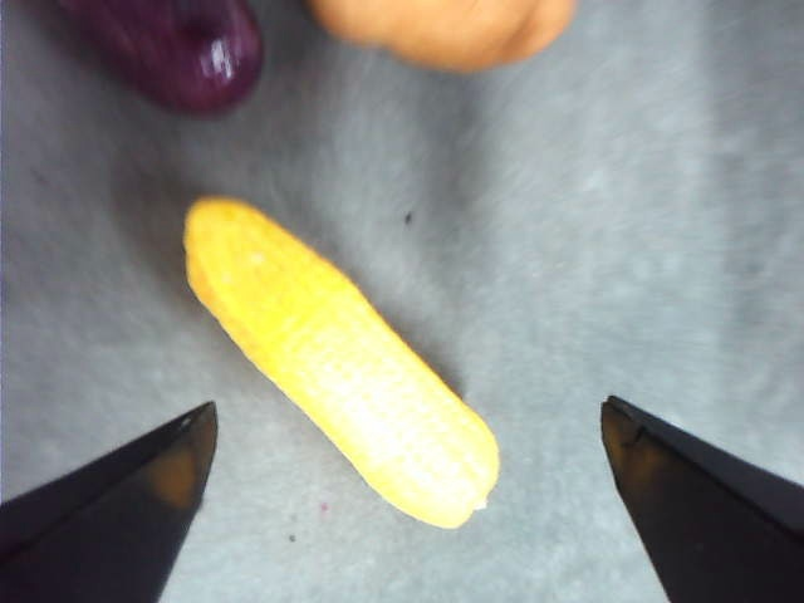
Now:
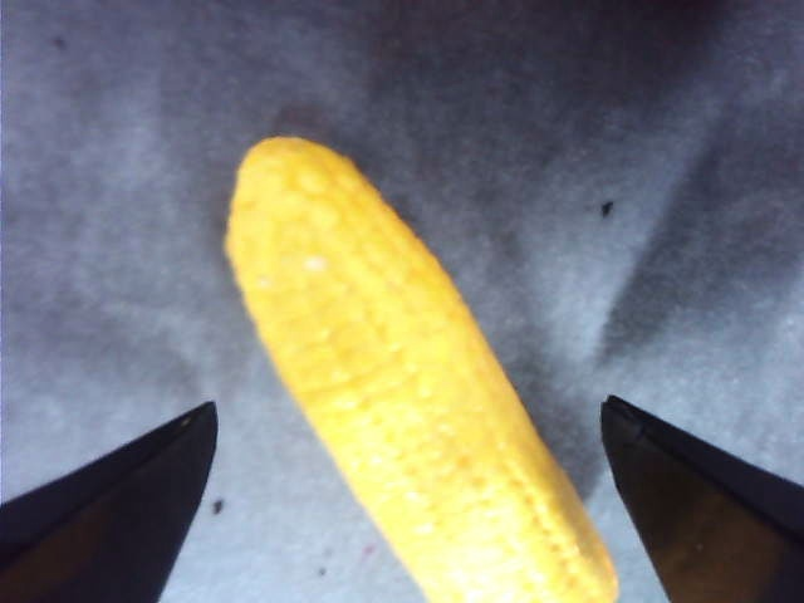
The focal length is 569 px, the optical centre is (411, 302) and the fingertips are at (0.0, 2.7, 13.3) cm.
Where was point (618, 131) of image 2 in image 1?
[400, 174]
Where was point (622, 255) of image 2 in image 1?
[425, 244]
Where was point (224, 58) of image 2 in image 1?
[154, 167]
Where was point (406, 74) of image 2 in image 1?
[269, 159]
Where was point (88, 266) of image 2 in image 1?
[72, 325]
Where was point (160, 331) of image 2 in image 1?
[132, 362]
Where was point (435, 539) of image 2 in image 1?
[374, 420]
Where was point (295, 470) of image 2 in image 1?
[254, 453]
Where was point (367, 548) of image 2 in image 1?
[322, 505]
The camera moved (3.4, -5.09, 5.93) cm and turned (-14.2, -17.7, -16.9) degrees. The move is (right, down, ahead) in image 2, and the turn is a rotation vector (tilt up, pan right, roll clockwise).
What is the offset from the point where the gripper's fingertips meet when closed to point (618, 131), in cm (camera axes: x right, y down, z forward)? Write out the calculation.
In image 1: (400, 174)
Lens distortion: small
Without the rotation = (400, 174) rotated by (14.2, 17.7, 16.9) degrees = (654, 33)
Shift in y = 33 - 131 = -98 px
Pixels from centre = 33 - 302 = -269 px
Depth = (focal length * move down - pixels from centre * move ahead) / shift = (569 * (-5.09) - (-269) * 5.93) / (-98) = (-2896.21 - (-1595.17)) / (-98) = -1301.04 / (-98) = 13.3 cm
Right of the camera = (x - centre x) * depth / focal length = (618 - 411) * 13.3 / 569 = 4.8 cm
Down from the camera = (y - centre y) * depth / focal length = (131 - 302) * 13.3 / 569 = -4.0 cm
Offset = (right, down, depth) - fingertips = (4.8, -4.0, 13.3) - (0.0, 2.7, 13.3) = (4.8, -6.7, 0.0) cm
Between the fingers? no
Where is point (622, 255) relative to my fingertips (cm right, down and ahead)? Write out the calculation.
In image 1: (425, 244)
Lens distortion: small
Without the rotation = (425, 244) rotated by (14.2, 17.7, 16.9) degrees = (654, 123)
Shift in y = 123 - 255 = -132 px
Pixels from centre = 123 - 302 = -179 px
Depth = (focal length * move down - pixels from centre * move ahead) / shift = (569 * (-5.09) - (-179) * 5.93) / (-132) = (-2896.21 - (-1061.47)) / (-132) = -1834.74 / (-132) = 13.9 cm
Right of the camera = (x - centre x) * depth / focal length = (622 - 411) * 13.9 / 569 = 5.2 cm
Down from the camera = (y - centre y) * depth / focal length = (255 - 302) * 13.9 / 569 = -1.1 cm
Offset = (right, down, depth) - fingertips = (5.2, -1.1, 13.9) - (0.0, 2.7, 13.3) = (5.2, -3.8, 0.6) cm
Between the fingers? no
